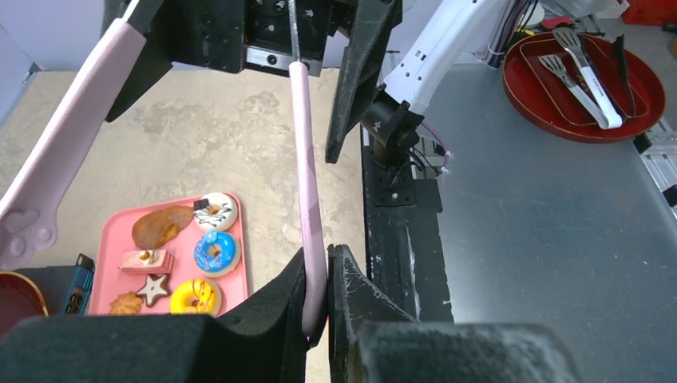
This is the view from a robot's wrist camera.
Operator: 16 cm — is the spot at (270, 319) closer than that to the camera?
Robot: Yep.
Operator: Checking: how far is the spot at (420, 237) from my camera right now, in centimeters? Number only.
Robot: 53.9
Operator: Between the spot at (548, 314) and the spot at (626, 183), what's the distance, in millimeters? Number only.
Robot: 300
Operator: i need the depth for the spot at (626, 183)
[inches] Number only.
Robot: 23.4
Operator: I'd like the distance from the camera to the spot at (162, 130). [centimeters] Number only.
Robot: 65.9
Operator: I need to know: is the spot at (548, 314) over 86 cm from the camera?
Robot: Nope.
